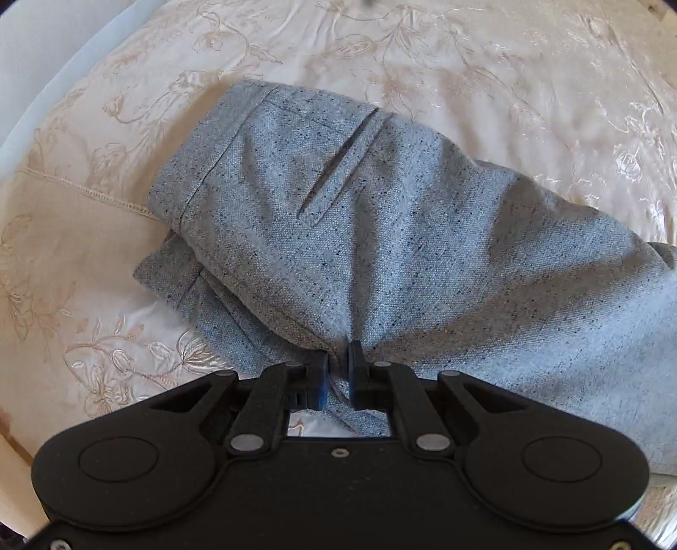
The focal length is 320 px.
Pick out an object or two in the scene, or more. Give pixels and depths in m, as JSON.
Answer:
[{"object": "pants", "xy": [381, 237], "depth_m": 0.159}, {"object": "bed", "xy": [487, 64], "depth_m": 0.260}, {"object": "slit pocket", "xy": [339, 165], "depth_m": 0.170}]

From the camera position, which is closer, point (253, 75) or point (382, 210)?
point (382, 210)

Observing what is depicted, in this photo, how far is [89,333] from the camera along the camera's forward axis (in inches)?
7.21

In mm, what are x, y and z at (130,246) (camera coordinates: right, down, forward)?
(-162, -23, 203)

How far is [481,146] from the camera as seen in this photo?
8.88 inches

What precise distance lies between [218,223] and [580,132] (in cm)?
35.6

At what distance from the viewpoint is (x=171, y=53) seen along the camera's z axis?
0.846ft

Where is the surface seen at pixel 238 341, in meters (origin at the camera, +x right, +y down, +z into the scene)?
(-0.058, 0.037, 0.170)

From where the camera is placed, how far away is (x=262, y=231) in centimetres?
16.0

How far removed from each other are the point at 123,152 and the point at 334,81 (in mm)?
203

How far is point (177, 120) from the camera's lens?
231 millimetres

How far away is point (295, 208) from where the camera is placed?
0.538 ft

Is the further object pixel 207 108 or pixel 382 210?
pixel 207 108

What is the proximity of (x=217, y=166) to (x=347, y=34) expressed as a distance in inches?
8.97

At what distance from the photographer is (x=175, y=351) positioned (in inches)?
7.35

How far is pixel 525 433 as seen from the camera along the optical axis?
0.185 feet

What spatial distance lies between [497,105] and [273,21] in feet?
0.868
